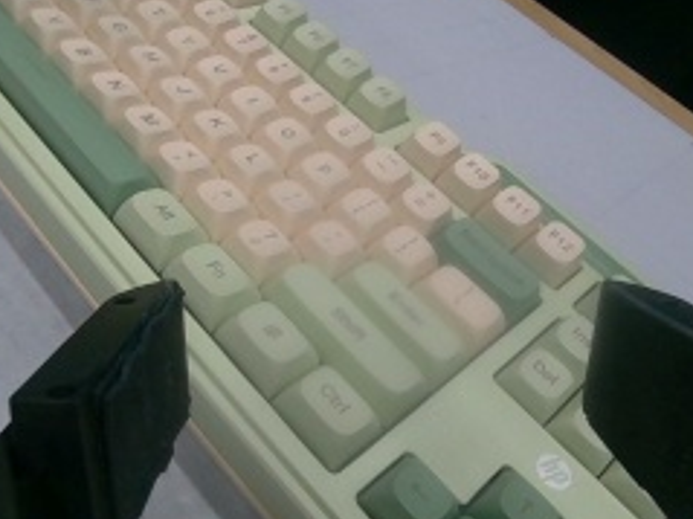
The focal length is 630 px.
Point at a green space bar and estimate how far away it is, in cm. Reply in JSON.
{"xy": [97, 158], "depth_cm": 17.9}
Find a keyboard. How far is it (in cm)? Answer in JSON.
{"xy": [204, 146], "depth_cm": 19.9}
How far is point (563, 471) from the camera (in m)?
0.165
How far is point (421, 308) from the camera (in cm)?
17.8
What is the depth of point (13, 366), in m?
0.162
